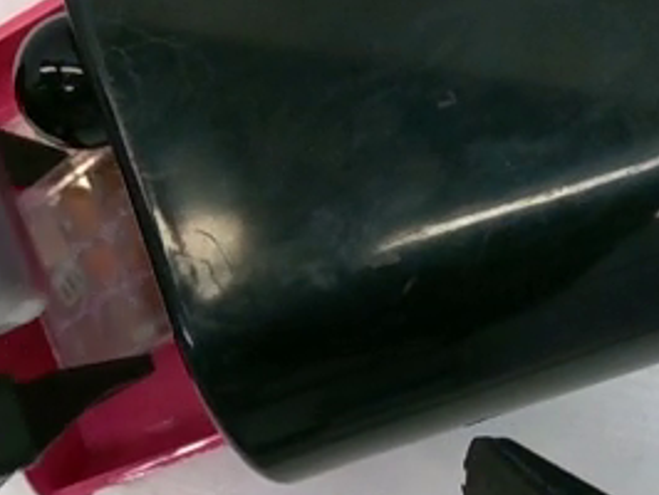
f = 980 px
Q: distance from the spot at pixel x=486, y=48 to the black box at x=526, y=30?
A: roughly 0.7 cm
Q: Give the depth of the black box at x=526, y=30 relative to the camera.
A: roughly 16.4 cm
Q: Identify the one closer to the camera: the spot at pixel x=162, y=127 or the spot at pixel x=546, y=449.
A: the spot at pixel x=162, y=127
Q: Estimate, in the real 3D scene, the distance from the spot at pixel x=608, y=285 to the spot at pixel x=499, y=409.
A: roughly 3.4 cm
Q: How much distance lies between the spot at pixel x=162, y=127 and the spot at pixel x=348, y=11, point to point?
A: roughly 3.8 cm
